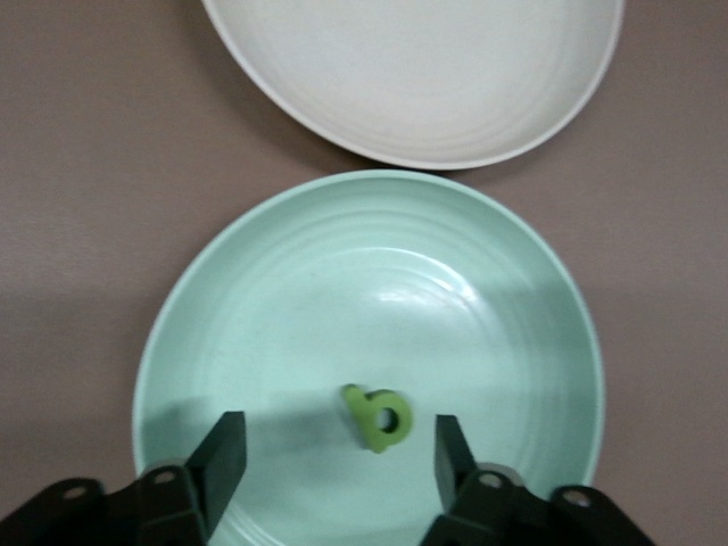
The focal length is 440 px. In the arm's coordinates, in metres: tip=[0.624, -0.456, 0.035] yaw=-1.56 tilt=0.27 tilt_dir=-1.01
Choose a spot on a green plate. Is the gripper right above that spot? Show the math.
Green plate: at (398, 281)
Going straight down, the gripper lands at: (327, 419)
Gap right in the image ≈ 0.035 m
Gap up in the image ≈ 0.062 m
Image right, in the arm's axes = (cos(yaw), sin(yaw)) = (cos(-1.56), sin(-1.56)) = (0.011, -1.000)
Image up, in the arm's axes = (-sin(yaw), cos(yaw)) = (1.000, 0.011)
Move = gap right × image right + gap up × image up = 0.035 × (0.011, -1.000) + 0.062 × (1.000, 0.011) = (0.062, -0.034) m
Goal = tip + move = (0.624, -0.456) + (0.062, -0.034) = (0.686, -0.490) m
Length of the move = √(0.062² + (-0.034)²) = 0.071 m
Lined up (within 0.02 m)? 0.071 ≥ 0.02, so no
